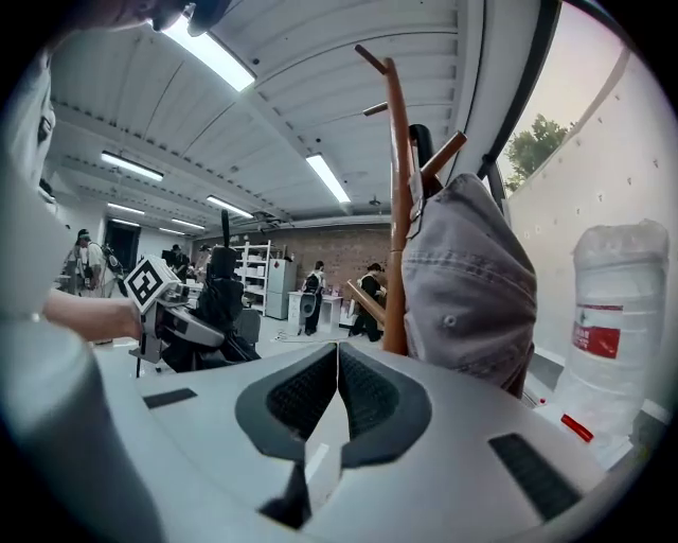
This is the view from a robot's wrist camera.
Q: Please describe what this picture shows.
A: A fisheye view past a gripper's dark jaws shows a wooden stand with a grey fabric item hanging on it, in a bright workshop-like room with several people in the background.
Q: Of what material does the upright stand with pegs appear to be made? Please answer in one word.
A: Wood
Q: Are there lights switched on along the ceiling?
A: Yes, several are lit.
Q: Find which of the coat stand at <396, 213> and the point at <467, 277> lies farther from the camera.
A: coat stand
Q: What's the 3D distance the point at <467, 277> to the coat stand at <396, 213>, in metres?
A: 0.13
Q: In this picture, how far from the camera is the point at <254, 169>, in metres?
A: 2.34
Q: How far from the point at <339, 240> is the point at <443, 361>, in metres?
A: 3.92
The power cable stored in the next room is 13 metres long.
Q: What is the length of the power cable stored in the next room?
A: 13 metres
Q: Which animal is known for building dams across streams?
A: The beaver
